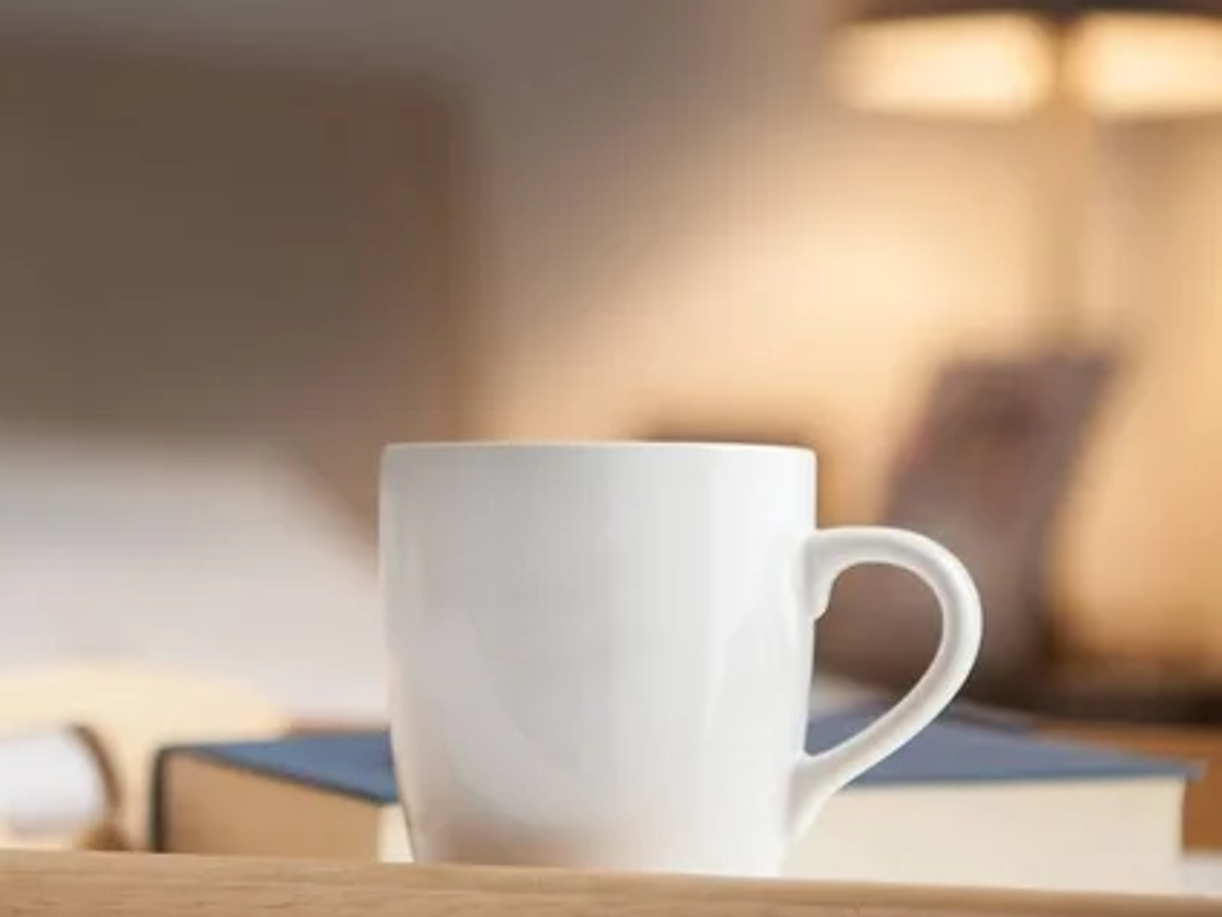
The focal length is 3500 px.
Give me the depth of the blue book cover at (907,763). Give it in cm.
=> Its depth is about 77.0 cm.
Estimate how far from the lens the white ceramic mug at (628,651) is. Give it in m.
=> Looks like 0.657 m.
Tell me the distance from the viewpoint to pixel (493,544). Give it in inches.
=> Roughly 26.1 in.
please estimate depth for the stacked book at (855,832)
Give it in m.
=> 0.748 m, roughly.
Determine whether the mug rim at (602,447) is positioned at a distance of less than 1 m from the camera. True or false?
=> true
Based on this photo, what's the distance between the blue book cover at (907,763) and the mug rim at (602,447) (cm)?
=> 15.3 cm
